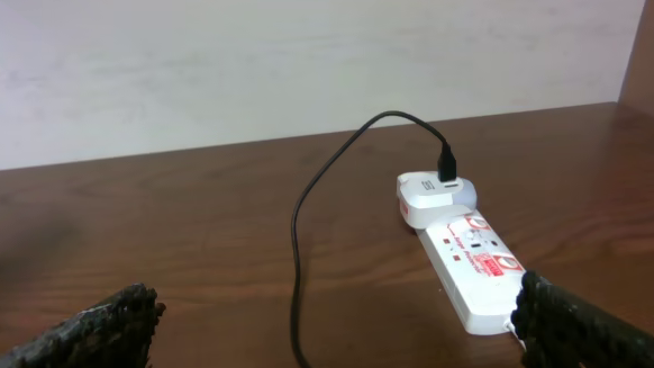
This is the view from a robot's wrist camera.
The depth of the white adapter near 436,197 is 335 millimeters.
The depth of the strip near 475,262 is 296 millimeters.
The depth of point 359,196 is 445 millimeters.
